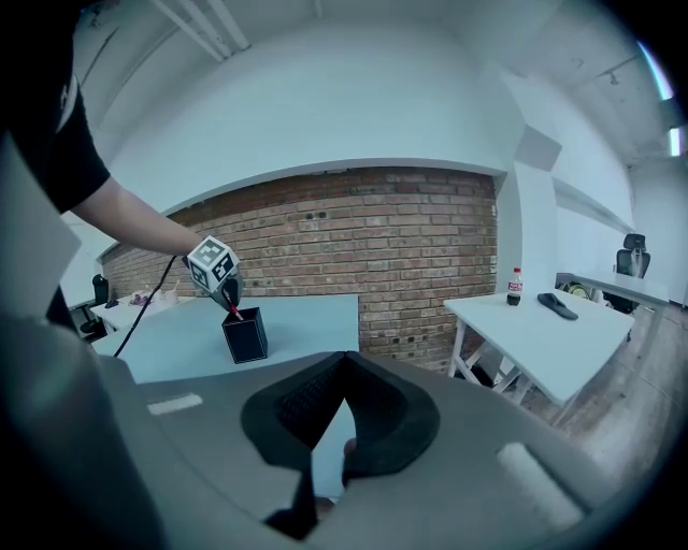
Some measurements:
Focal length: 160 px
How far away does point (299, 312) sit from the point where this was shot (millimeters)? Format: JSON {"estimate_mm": 665}
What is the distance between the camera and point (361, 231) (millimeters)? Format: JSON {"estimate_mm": 812}
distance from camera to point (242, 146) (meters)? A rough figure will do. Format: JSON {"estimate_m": 0.64}
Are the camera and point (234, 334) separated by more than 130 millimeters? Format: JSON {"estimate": true}
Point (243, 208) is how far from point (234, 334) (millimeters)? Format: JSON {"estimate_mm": 805}
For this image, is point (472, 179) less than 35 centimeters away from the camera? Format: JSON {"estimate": false}
